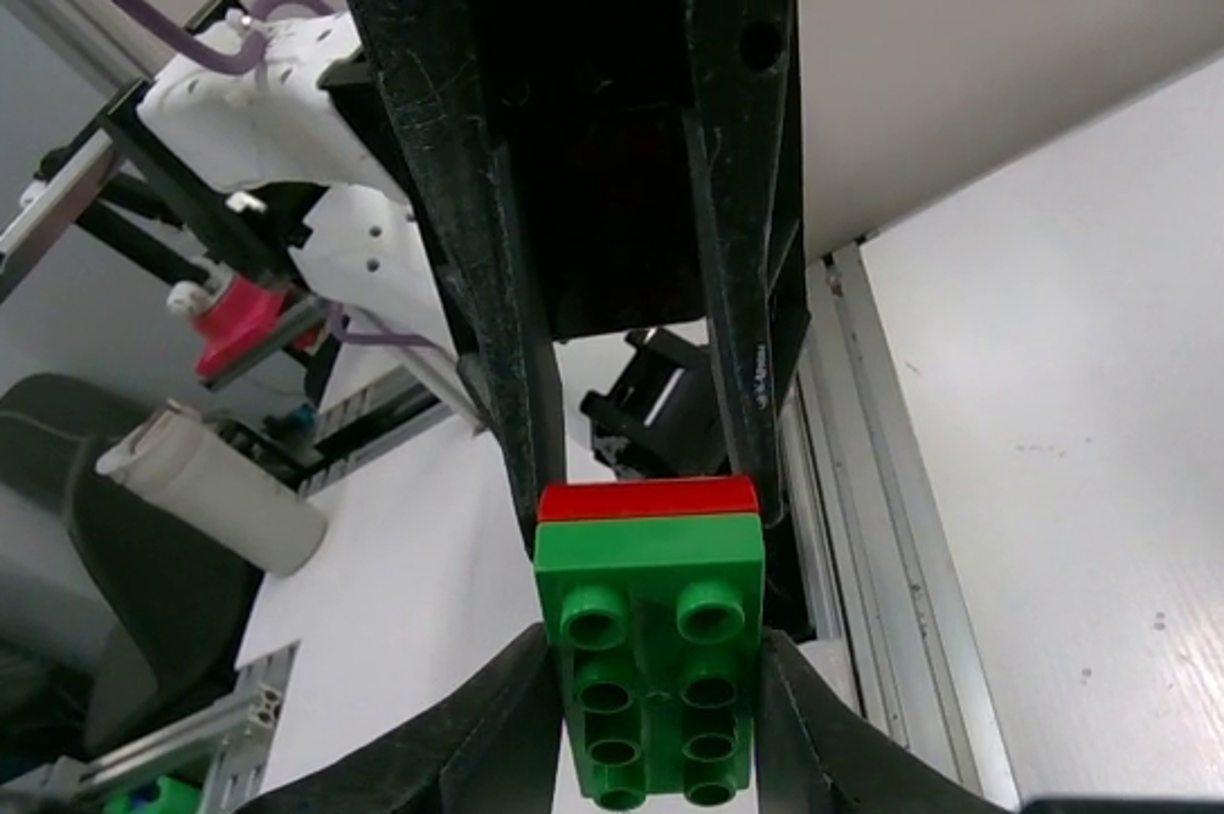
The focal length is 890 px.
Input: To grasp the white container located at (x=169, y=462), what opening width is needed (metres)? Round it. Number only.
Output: 0.08
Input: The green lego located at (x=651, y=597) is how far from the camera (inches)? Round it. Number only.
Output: 5
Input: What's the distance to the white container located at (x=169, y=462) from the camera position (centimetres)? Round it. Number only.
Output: 77
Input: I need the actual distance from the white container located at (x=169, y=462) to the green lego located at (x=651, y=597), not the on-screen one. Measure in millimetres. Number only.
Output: 792
